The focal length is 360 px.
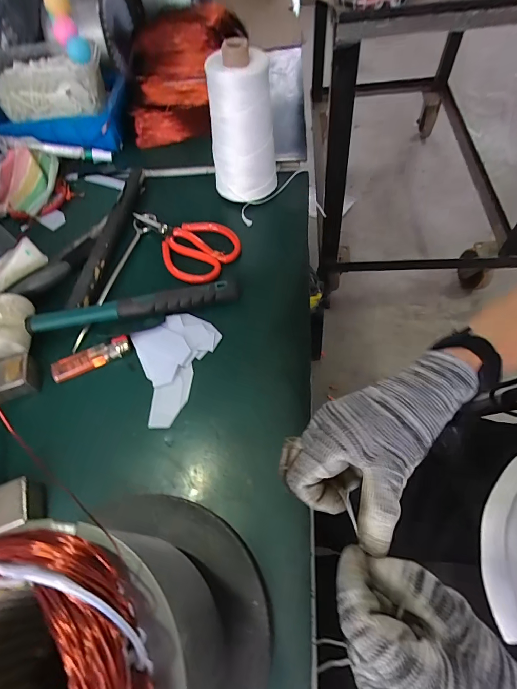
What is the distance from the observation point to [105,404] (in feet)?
1.258

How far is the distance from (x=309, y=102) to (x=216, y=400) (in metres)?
1.422

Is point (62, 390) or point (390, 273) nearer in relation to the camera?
point (62, 390)

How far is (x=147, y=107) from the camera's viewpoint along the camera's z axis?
1.941ft

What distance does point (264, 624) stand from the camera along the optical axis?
0.268 metres

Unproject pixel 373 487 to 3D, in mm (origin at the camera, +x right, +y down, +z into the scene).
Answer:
(75, 94, 239)

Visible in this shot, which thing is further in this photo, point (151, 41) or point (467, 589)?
point (151, 41)

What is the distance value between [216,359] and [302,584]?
0.222 m

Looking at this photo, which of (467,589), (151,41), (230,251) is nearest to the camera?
(467,589)

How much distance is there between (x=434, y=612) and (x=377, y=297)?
1199 millimetres

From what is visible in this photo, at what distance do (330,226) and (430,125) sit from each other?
3.621 feet

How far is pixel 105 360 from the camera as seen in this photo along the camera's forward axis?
0.403 metres

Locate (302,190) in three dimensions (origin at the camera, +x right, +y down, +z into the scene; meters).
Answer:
(0.063, -0.221, 0.523)

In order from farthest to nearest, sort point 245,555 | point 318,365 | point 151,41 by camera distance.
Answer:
point 318,365
point 151,41
point 245,555

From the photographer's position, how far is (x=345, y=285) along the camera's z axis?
4.286 ft

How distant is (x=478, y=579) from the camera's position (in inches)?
13.56

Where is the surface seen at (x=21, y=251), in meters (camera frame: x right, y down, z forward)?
(-0.284, -0.112, 0.436)

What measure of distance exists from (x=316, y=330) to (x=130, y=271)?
68.7cm

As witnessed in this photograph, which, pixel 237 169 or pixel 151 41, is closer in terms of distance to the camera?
pixel 237 169

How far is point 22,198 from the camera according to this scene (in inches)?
21.05

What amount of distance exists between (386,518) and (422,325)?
43.93 inches

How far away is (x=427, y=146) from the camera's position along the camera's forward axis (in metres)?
1.876

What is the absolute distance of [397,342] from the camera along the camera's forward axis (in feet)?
3.875
